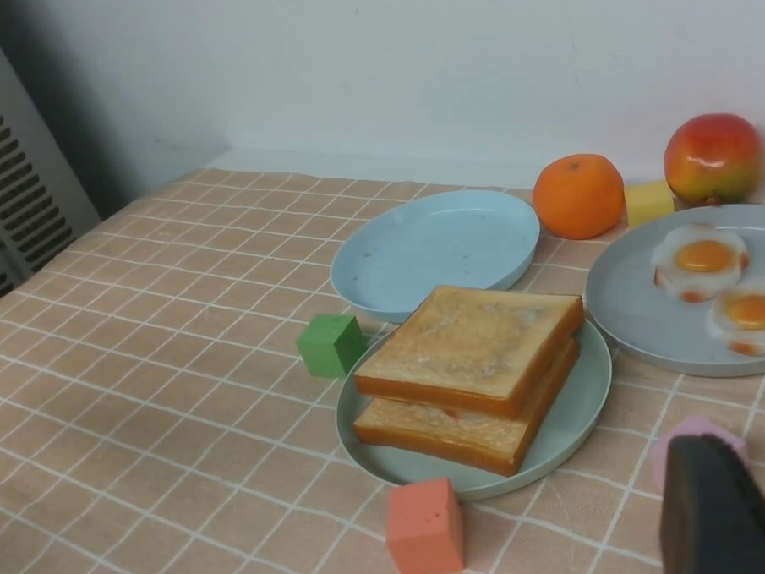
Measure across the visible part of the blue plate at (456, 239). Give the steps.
True size ≈ 18.6 cm
Edge pixels: (332, 285), (538, 220)
Size in pixels = √((538 − 332)² + (285 − 220)²) = 216 px
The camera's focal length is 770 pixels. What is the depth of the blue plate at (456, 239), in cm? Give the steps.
Distance from the camera = focal length × true size ÷ size in pixels = 770 × 18.6 ÷ 216 = 66.3 cm
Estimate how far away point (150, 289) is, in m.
0.76
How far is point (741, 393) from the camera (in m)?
0.47
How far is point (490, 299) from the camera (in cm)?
53.3
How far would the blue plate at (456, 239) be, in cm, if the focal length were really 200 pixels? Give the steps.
Distance from the camera = focal length × true size ÷ size in pixels = 200 × 18.6 ÷ 216 = 17.2 cm
